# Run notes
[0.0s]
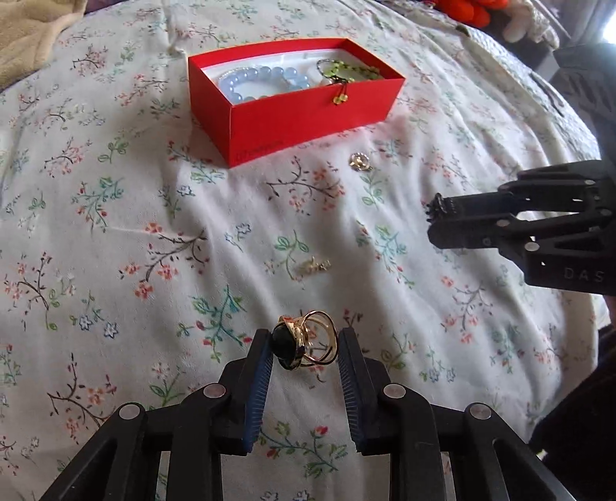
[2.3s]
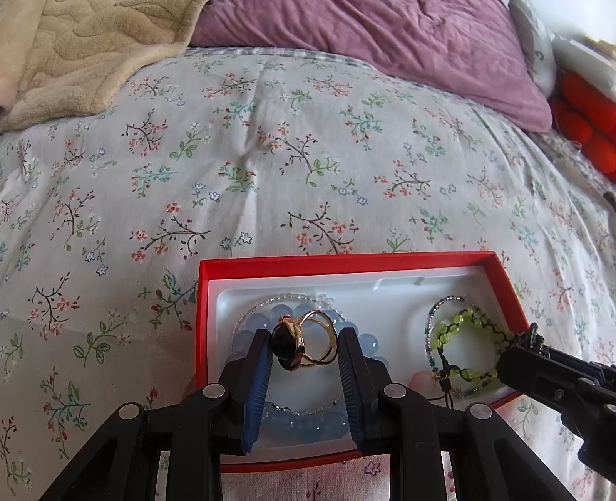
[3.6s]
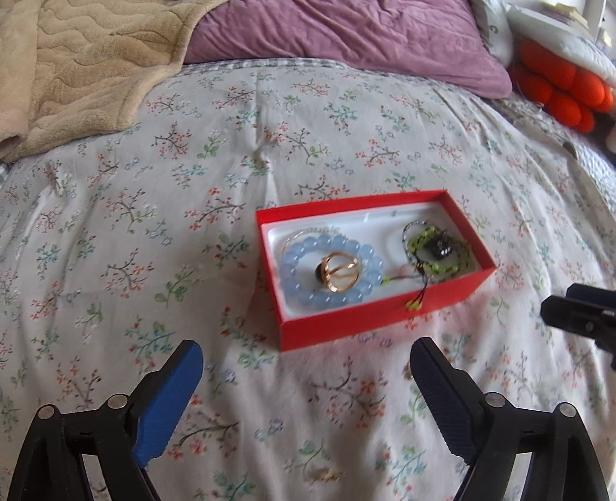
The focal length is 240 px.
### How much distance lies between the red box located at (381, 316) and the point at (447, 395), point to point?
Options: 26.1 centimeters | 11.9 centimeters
11.9 centimeters

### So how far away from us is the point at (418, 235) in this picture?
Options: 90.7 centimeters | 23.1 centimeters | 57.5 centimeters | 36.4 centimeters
23.1 centimeters

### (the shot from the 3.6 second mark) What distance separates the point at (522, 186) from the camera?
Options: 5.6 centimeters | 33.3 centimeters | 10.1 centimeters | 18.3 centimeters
33.3 centimeters

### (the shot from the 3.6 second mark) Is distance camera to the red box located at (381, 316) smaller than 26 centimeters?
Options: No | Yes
Yes

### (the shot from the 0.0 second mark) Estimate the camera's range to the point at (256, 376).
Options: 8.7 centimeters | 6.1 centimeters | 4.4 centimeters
8.7 centimeters

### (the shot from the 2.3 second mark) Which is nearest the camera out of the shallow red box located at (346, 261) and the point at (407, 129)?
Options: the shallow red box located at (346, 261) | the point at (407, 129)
the shallow red box located at (346, 261)

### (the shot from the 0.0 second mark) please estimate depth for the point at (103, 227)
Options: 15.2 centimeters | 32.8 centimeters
15.2 centimeters

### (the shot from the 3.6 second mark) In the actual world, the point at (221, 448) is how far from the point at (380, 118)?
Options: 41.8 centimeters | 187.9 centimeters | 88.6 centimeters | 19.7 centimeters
41.8 centimeters

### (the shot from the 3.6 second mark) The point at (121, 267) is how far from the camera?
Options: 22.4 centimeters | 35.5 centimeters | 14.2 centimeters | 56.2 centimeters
22.4 centimeters

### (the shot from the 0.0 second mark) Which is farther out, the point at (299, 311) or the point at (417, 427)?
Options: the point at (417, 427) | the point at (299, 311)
the point at (299, 311)

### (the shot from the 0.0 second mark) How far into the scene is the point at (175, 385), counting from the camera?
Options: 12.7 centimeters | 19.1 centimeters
12.7 centimeters

